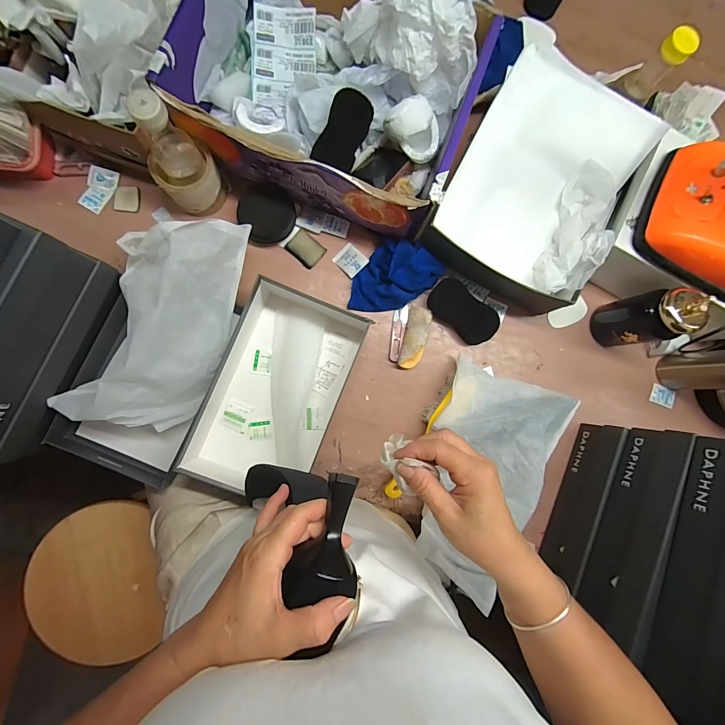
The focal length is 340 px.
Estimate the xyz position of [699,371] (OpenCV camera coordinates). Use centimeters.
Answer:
(56.2, 1.4, 57.5)

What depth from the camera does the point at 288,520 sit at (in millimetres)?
275

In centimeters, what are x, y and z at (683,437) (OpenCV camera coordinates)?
(41.2, 9.6, 44.2)

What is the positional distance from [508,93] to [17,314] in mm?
734

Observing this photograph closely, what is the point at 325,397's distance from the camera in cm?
57.5

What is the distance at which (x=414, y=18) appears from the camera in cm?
43.2

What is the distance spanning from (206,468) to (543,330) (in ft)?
2.036

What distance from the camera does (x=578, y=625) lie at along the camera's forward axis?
11.18 inches

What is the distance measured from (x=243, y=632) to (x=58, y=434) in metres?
0.475

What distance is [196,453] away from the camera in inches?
21.66

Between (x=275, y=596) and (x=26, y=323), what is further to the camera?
(x=26, y=323)

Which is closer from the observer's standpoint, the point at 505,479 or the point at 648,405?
the point at 505,479

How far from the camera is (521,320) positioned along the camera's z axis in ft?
2.024

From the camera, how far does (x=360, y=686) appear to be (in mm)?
200

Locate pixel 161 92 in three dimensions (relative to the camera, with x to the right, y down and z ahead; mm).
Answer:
(-256, -344, 438)

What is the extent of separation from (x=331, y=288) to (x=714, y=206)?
553mm

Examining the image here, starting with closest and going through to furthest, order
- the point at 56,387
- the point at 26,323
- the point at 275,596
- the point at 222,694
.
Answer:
1. the point at 222,694
2. the point at 275,596
3. the point at 26,323
4. the point at 56,387

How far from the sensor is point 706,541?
14.82 inches

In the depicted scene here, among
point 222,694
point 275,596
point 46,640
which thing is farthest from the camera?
point 46,640

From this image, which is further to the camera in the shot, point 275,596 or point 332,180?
point 332,180

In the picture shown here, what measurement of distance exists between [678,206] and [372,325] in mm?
468

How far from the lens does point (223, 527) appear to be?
45.2cm

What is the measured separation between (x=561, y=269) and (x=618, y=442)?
0.282 meters
